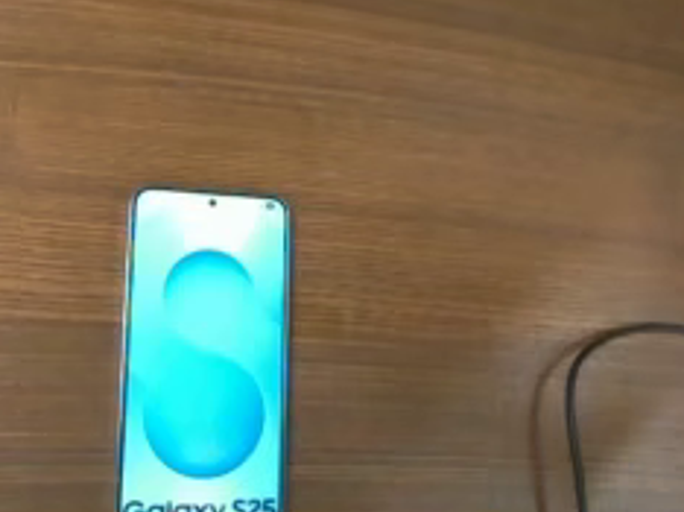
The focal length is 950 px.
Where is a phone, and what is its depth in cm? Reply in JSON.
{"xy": [206, 264], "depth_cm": 40.7}
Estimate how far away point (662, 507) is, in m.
0.470
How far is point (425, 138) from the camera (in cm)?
46.3
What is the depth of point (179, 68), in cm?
42.7
